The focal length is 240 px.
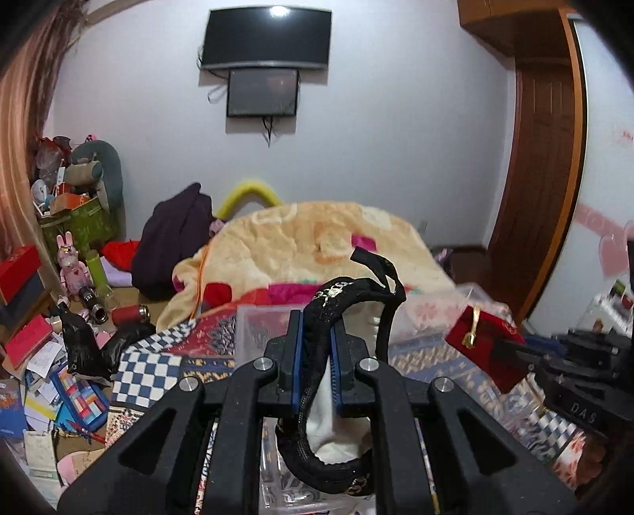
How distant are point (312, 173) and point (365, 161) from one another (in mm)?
367

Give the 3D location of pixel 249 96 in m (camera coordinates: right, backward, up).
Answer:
(-0.376, -1.093, 0.878)

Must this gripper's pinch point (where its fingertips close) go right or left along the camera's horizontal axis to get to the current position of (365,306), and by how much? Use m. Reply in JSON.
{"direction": "right", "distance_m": 0.027}

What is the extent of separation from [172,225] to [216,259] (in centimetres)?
22.3

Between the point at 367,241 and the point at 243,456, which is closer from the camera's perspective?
the point at 243,456

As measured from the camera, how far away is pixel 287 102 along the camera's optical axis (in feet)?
3.799

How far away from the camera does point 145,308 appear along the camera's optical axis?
1.937 feet

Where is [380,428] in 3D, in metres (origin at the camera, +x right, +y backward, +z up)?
(0.017, -0.051, -0.046)

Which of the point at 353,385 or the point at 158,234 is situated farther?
the point at 158,234

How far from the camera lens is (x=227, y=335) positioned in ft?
1.051

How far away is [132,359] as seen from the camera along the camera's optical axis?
202 mm

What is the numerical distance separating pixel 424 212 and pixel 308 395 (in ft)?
6.285

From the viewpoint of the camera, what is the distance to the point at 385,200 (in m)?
1.650

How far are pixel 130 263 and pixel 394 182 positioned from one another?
1.621 metres

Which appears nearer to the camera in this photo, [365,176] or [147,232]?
[147,232]

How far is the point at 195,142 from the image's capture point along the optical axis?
1213 mm

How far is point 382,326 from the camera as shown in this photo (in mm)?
132

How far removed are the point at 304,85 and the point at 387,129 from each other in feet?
1.993

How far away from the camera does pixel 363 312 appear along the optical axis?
0.131 m

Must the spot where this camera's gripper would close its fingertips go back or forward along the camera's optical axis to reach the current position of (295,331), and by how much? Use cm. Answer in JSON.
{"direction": "back", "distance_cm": 3.0}

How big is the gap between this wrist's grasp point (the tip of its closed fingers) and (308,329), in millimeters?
23

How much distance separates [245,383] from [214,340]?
28.2 centimetres

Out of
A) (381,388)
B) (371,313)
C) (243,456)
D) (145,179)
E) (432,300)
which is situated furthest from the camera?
(145,179)

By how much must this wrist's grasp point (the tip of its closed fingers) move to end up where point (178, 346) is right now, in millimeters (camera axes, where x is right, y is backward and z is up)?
(-198, -157, -95)

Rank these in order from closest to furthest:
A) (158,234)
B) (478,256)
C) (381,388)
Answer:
(381,388)
(158,234)
(478,256)

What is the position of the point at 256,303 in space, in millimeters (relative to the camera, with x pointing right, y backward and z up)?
(-110, -423, -86)

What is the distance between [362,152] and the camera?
57.20 inches
